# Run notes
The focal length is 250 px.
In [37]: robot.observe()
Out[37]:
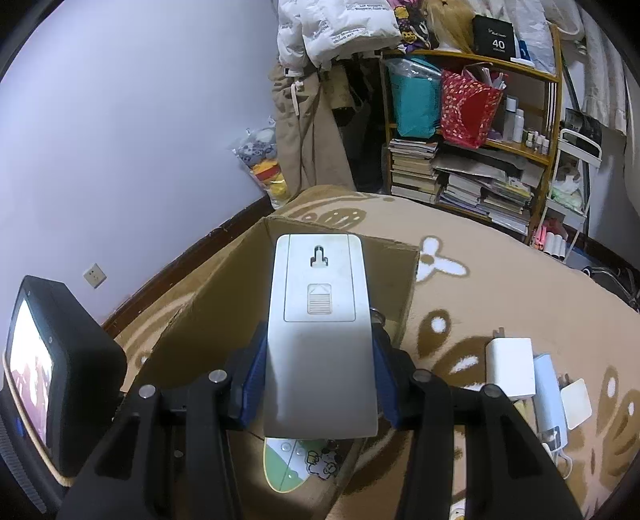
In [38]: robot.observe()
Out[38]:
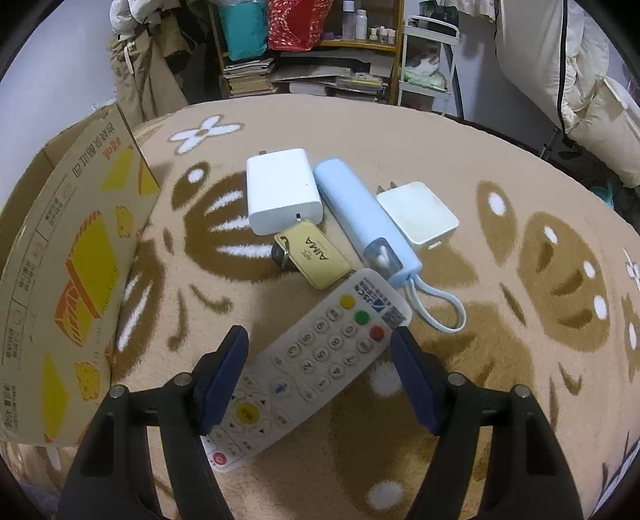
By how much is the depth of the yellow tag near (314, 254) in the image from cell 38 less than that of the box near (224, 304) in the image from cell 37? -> 37 mm
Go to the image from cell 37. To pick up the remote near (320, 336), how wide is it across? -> about 48 mm
